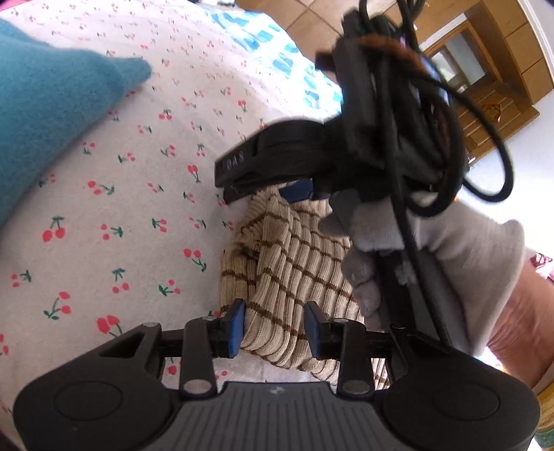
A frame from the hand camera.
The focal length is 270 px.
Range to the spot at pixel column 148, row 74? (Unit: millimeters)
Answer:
195 mm
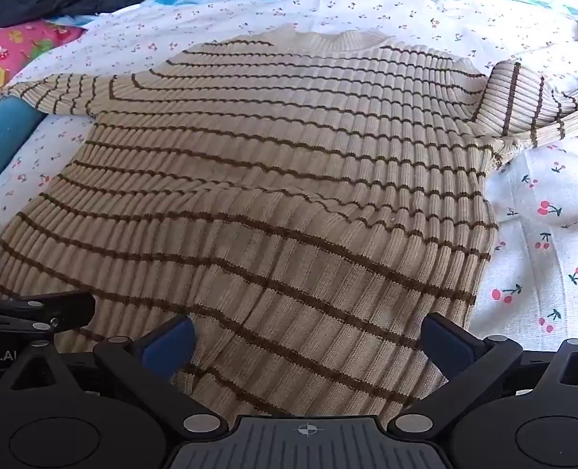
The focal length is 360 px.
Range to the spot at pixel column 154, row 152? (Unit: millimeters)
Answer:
284 mm
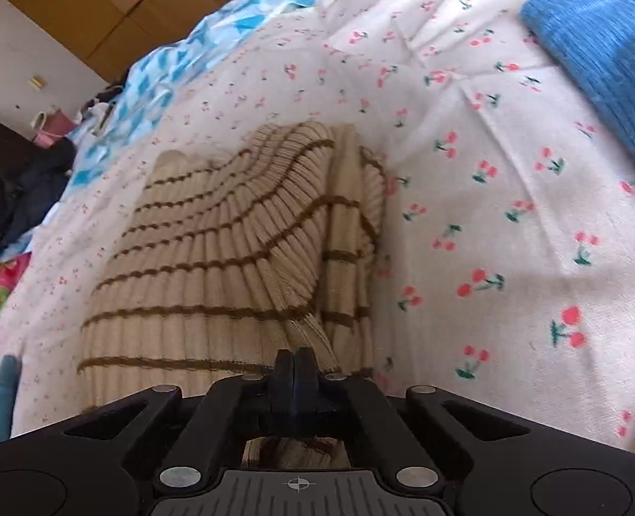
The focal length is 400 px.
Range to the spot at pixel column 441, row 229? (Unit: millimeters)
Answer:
172 mm
